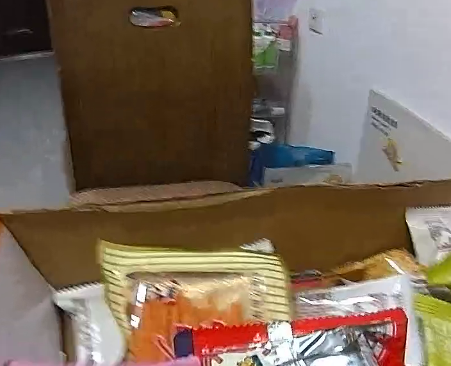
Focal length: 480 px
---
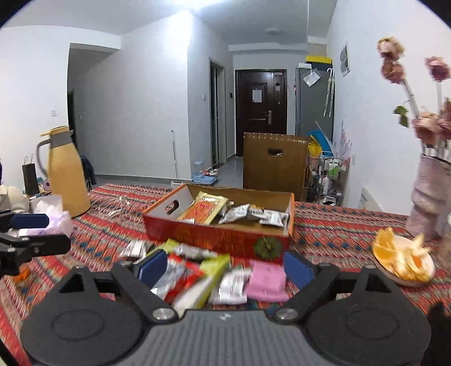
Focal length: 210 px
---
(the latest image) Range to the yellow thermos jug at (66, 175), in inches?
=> Approximately 21.1 inches.
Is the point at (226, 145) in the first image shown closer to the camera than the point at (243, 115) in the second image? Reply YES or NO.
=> YES.
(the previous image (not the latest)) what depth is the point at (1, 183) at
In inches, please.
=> Approximately 75.5 inches.
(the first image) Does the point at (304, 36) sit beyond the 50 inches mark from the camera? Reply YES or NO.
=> YES.
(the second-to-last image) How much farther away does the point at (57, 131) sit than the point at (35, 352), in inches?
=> Approximately 88.2 inches.
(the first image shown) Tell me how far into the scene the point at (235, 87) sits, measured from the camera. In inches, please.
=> Approximately 37.5 inches.
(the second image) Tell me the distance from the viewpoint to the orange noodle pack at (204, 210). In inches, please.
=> Approximately 22.0 inches.
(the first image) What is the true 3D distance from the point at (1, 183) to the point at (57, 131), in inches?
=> Approximately 23.1 inches.
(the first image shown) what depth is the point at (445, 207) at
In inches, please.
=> Approximately 12.1 inches.
